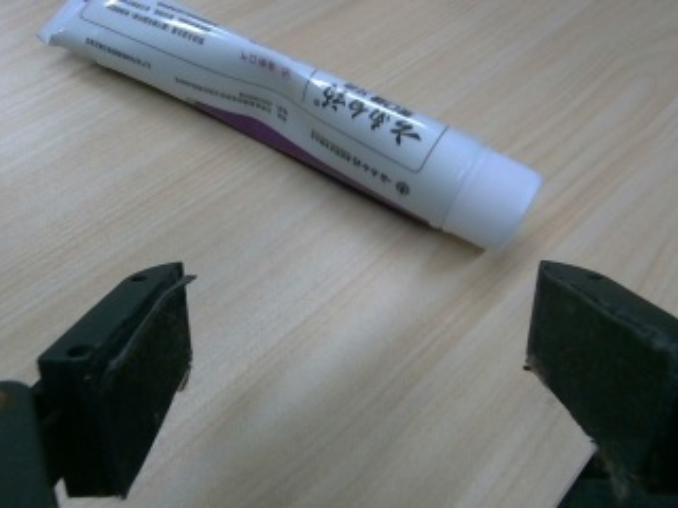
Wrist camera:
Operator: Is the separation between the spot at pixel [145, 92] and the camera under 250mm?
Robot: yes
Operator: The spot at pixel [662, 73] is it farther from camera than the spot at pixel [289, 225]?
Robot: yes
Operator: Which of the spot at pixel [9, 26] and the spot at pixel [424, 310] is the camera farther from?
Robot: spot at pixel [9, 26]
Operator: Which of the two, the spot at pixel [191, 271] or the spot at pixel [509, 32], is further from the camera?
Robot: spot at pixel [509, 32]
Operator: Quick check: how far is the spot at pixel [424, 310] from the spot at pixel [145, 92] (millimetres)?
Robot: 139
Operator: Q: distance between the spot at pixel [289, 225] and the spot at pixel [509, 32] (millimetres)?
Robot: 149
